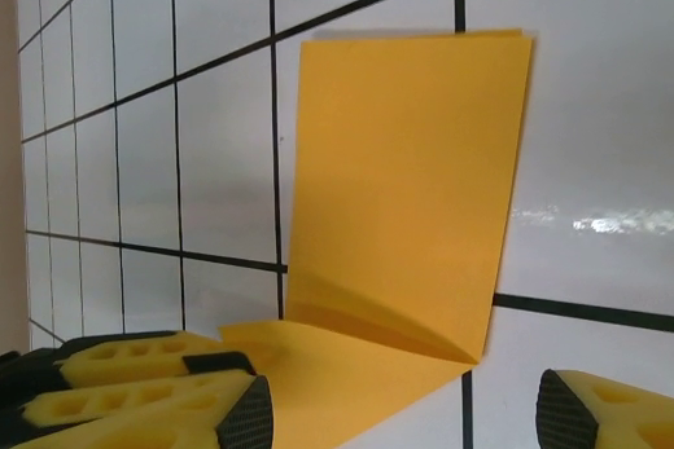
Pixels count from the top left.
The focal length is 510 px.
[request] how much to move the arm left or right and up or down so it lines up with the paper located at (399, 181)
(in metres) Reply in plain English.
[reply] You'd go 0.000 meters left and 0.004 meters up.
[request] Would the gripper still be short of the paper located at (399, 181) after advancing 0.2 meters in the direction it points?
[reply] No.
